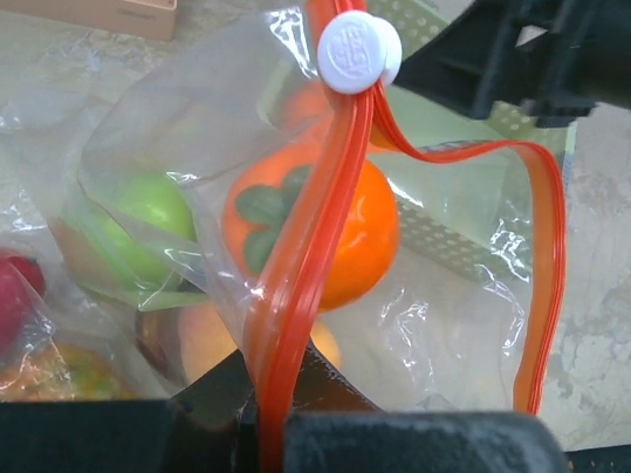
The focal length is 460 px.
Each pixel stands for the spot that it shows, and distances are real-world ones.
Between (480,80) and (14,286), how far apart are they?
29.2 centimetres

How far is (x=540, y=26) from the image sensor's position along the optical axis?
0.24 m

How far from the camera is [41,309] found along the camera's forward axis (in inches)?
10.47

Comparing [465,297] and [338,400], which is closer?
[338,400]

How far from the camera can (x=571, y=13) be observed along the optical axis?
0.769 ft

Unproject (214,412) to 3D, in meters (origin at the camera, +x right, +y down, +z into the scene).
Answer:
(-0.016, 0.027, 0.070)

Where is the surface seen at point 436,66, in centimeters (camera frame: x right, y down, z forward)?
(7.3, -10.4, 27.8)

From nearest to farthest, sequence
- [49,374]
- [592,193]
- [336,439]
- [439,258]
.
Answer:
[336,439] → [49,374] → [439,258] → [592,193]

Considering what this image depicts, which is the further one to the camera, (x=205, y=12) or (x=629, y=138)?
(x=629, y=138)

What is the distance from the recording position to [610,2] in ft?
0.77

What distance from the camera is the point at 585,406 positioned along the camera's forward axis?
0.49 m

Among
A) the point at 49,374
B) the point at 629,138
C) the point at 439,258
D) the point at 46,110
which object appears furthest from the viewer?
the point at 629,138

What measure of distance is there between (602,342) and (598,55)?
39.9cm

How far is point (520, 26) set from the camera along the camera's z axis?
0.23 metres

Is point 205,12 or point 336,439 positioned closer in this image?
point 336,439

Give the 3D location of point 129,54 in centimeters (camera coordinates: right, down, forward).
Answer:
(-16.9, -16.5, 40.8)

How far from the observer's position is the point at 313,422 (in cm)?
3.2

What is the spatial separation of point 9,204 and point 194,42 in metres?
0.22

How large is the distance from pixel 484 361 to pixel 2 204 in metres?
0.45

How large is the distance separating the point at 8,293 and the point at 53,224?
7.7cm

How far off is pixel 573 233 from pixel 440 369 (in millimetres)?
258

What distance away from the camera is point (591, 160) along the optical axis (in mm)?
598

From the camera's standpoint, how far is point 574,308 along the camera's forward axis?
51.9 cm
